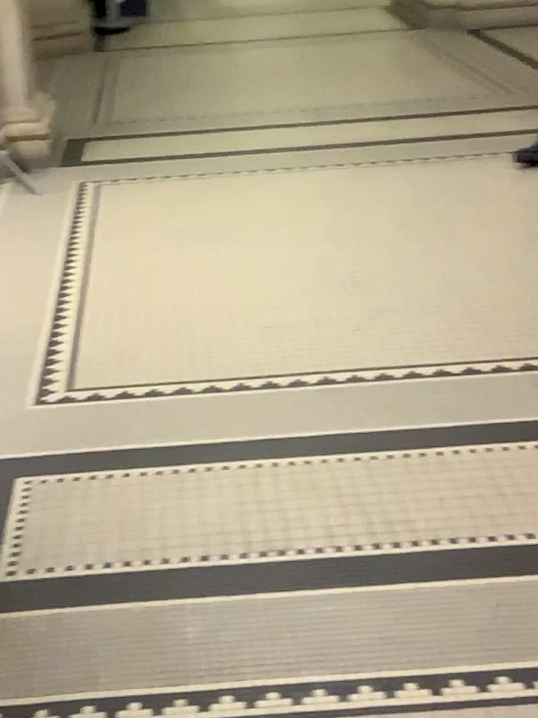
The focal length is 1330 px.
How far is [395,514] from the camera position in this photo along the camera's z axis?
2957 mm

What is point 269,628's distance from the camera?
255 centimetres

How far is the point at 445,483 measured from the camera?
3096 millimetres

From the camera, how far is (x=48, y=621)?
103 inches

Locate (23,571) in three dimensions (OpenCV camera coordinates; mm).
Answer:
(-509, 439, 2776)

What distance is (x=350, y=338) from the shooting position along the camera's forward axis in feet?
13.0

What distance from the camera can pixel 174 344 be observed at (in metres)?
3.98

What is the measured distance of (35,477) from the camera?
3.20 metres

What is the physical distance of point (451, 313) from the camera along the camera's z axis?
162 inches

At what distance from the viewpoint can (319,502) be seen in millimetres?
3033
